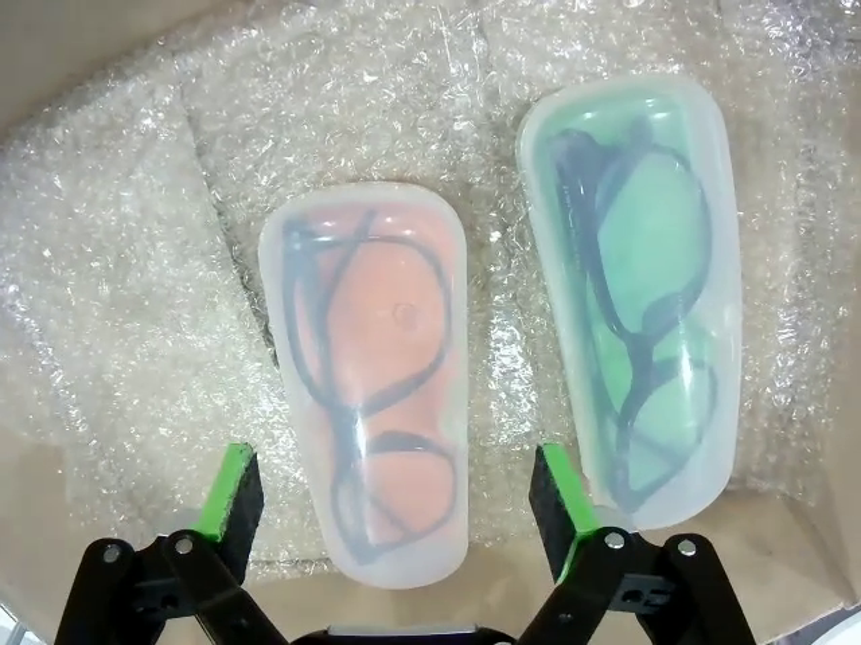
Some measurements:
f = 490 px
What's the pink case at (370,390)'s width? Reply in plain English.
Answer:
66 mm or so.
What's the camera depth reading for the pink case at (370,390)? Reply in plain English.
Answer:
The depth is 168 mm.
